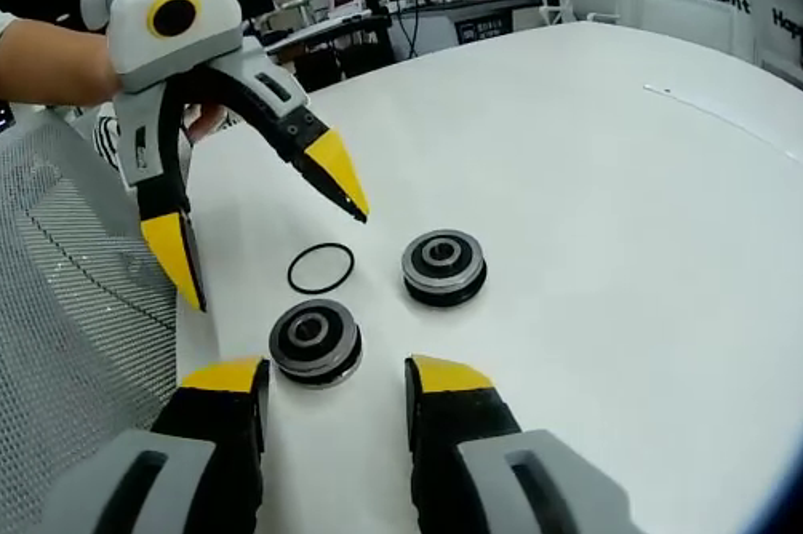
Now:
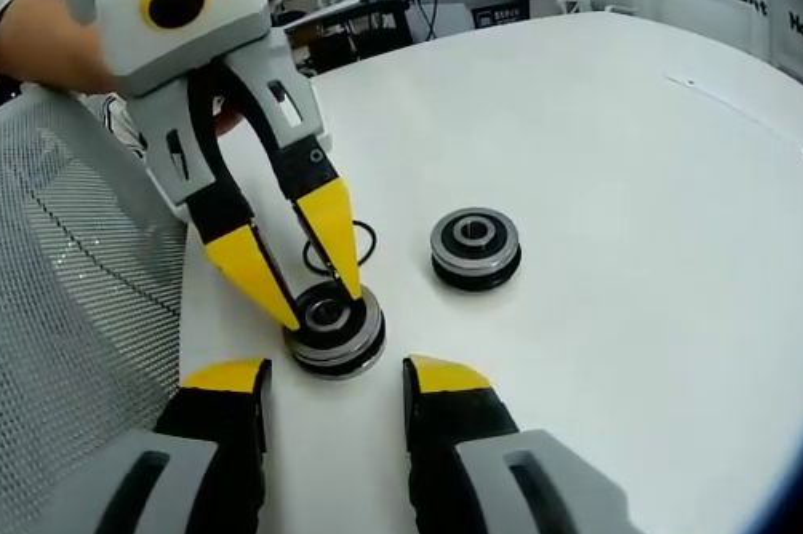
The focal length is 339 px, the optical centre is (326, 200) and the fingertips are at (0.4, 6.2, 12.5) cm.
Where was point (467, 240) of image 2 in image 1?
[435, 261]
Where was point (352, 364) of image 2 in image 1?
[332, 374]
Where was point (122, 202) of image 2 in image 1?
[116, 227]
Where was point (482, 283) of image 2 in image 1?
[450, 299]
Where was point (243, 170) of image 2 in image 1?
[231, 191]
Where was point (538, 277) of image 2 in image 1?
[511, 287]
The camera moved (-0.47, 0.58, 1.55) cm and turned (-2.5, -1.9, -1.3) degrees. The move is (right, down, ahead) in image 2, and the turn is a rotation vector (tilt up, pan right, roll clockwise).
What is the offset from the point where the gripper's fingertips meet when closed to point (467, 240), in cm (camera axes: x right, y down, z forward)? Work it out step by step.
In image 1: (435, 261)
Lens distortion: too large to triangulate
Estimated depth ~ 13.9 cm
Right of the camera ~ 6.2 cm
Down from the camera ~ 1.8 cm
Offset = (right, down, depth) - fingertips = (6.2, 1.8, 13.9) - (0.4, 6.2, 12.5) = (5.8, -4.4, 1.4) cm
Is that point where the fingertips would close? no
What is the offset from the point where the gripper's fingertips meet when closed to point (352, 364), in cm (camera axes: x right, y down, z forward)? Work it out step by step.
In image 1: (332, 374)
Lens distortion: too large to triangulate
Estimated depth ~ 12.0 cm
Right of the camera ~ 1.0 cm
Down from the camera ~ 6.4 cm
Offset = (right, down, depth) - fingertips = (1.0, 6.4, 12.0) - (0.4, 6.2, 12.5) = (0.6, 0.2, -0.5) cm
Is that point where the fingertips would close? yes
